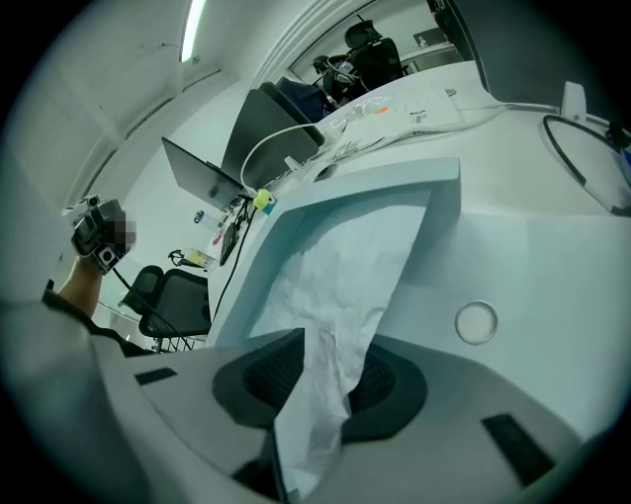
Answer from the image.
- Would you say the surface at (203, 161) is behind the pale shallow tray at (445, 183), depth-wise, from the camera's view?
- Yes.
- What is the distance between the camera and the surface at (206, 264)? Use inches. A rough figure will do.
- 27in.
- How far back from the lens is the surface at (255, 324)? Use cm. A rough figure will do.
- 21cm.
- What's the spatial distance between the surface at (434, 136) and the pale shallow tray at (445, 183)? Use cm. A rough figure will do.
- 18cm.
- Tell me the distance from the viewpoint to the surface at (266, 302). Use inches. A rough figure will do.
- 9in.
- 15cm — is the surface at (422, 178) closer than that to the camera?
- Yes.
